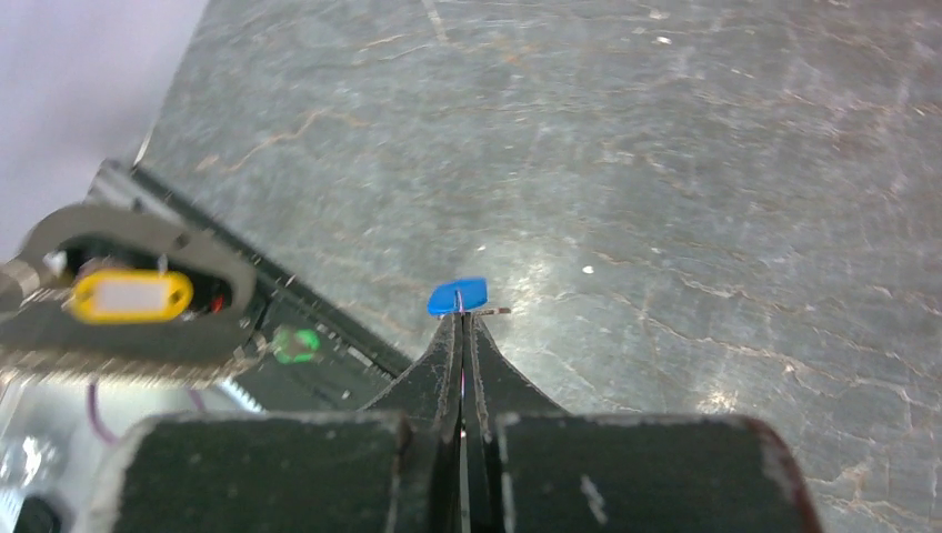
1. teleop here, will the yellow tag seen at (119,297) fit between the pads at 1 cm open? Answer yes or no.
no
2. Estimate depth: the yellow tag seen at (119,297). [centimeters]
21.1 cm
